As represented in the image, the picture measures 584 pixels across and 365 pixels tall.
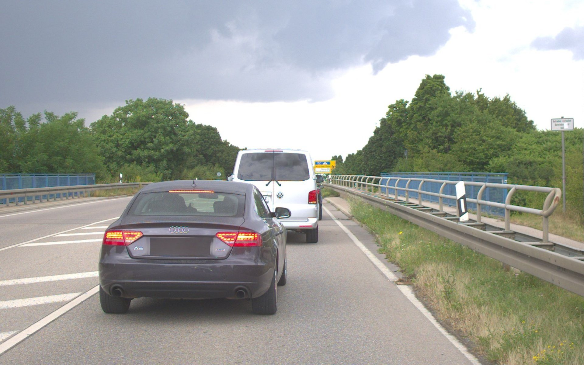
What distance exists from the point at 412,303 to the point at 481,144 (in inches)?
1924

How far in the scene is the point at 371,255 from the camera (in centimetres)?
1890

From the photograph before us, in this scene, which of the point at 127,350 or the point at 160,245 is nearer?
the point at 127,350

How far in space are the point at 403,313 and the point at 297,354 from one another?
112 inches

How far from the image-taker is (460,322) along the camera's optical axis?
1032cm

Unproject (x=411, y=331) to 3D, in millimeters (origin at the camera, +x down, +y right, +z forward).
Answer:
(1448, 1162, 9964)

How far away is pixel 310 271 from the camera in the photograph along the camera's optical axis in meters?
15.9

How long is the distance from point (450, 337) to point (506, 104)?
228 feet

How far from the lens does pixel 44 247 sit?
20.2 meters

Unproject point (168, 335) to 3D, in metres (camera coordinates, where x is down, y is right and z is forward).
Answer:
(1.44, -1.13, 9.63)

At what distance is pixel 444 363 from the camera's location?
838 centimetres

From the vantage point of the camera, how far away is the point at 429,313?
11232 mm

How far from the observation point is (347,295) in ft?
41.8

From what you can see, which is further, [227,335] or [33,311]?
[33,311]

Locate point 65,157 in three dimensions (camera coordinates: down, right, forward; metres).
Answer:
(-1.19, -12.42, 57.66)

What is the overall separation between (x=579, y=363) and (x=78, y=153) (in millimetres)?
53739

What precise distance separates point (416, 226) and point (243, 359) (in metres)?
14.5

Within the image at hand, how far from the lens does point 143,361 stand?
8.37 meters

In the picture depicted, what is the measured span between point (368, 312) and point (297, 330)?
5.06 ft

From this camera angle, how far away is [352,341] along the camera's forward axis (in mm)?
9424

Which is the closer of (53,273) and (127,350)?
(127,350)

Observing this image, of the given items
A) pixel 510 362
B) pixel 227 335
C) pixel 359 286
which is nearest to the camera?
pixel 510 362

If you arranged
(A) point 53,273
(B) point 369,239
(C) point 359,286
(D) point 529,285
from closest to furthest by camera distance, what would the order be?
1. (D) point 529,285
2. (C) point 359,286
3. (A) point 53,273
4. (B) point 369,239
